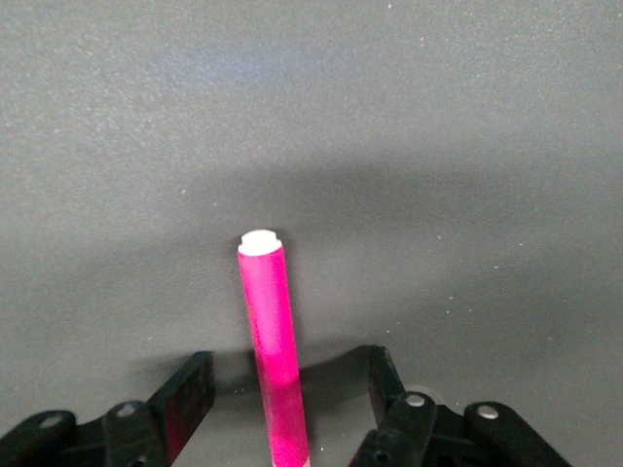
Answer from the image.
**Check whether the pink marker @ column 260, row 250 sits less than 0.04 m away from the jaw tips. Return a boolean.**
false

